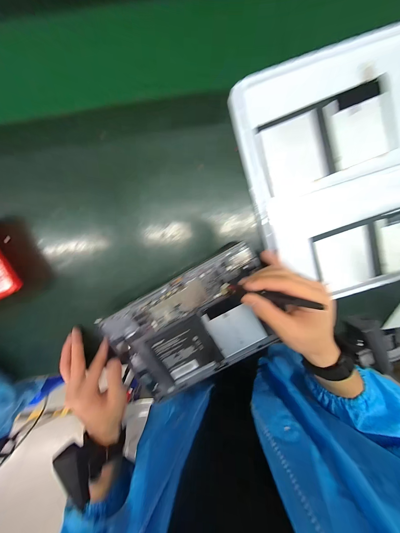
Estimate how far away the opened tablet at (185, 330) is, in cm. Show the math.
Edges: (113, 350), (261, 266)
Physical size ≈ 26.5 cm
Size in pixels = √((261 - 113)² + (350 - 266)²) = 170 px
Focal length ≈ 190 px
Depth = focal length · physical size / size in pixels = 190 · 26.5 / 170 = 29.6 cm
